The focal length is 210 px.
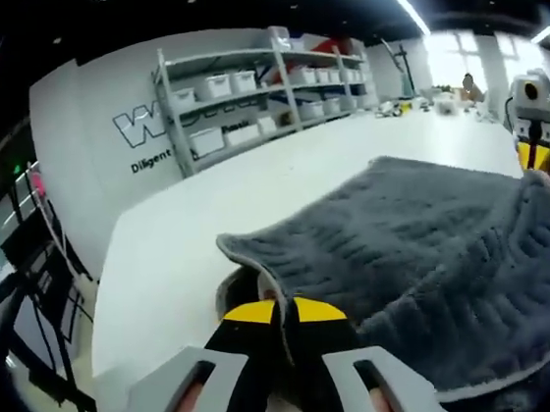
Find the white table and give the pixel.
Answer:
[179, 257]

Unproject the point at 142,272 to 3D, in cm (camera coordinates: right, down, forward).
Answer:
(-20.4, 10.1, 26.2)

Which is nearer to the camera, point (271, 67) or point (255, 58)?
point (255, 58)

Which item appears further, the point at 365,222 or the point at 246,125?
the point at 246,125

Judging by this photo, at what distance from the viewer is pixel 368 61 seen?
13.756 ft

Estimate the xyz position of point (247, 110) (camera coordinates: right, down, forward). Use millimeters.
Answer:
(-412, -1388, 2781)

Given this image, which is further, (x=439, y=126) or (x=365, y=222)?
(x=439, y=126)

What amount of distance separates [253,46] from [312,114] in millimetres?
1536

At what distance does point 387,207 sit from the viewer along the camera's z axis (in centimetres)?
20.0

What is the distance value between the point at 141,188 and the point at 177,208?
209.2 cm

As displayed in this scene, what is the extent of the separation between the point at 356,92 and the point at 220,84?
11.499 feet

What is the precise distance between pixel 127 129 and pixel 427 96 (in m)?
4.049

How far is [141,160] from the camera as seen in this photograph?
206.2 centimetres

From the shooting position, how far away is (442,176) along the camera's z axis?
221 mm

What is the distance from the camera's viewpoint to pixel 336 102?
322.4 centimetres

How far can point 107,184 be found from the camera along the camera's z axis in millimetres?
1803

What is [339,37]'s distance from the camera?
11.940ft

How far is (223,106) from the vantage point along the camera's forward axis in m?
2.556

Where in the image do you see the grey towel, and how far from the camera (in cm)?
[434, 257], 12.2 cm
